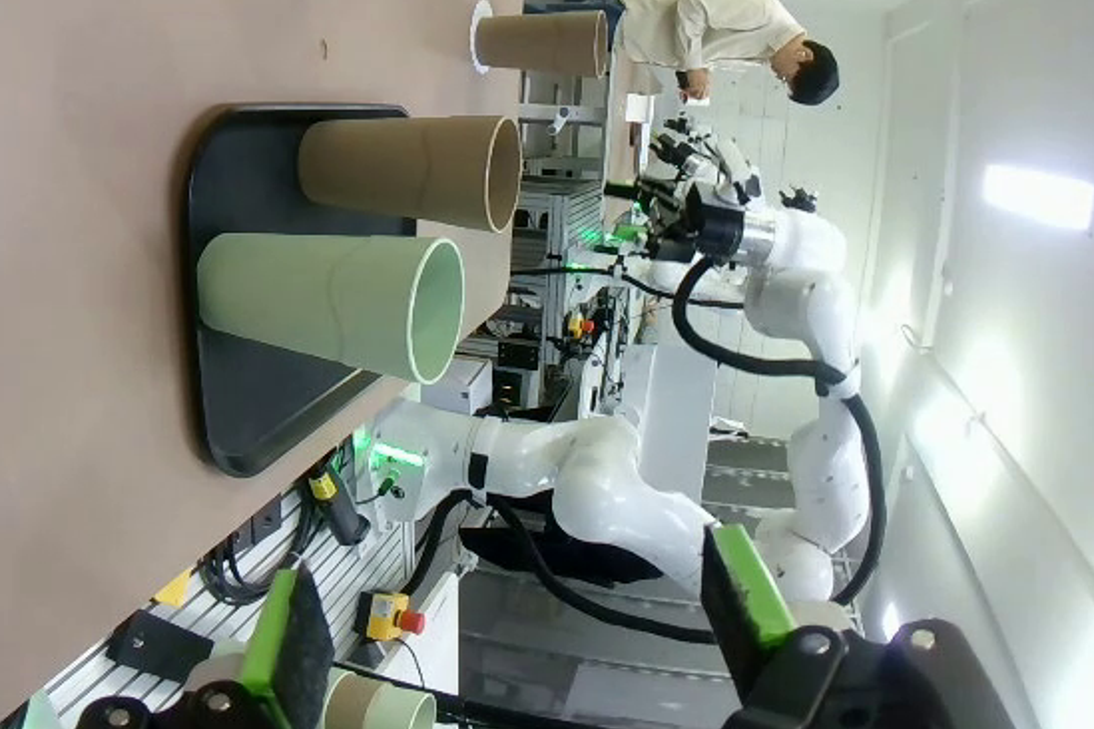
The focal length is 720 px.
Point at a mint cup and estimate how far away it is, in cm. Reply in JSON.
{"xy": [373, 303], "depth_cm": 37.9}
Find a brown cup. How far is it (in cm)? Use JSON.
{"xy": [443, 170], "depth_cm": 47.8}
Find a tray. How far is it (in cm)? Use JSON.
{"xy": [262, 395], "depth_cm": 52.0}
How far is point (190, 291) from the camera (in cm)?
41.9
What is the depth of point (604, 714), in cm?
276.9
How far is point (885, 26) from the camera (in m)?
4.388
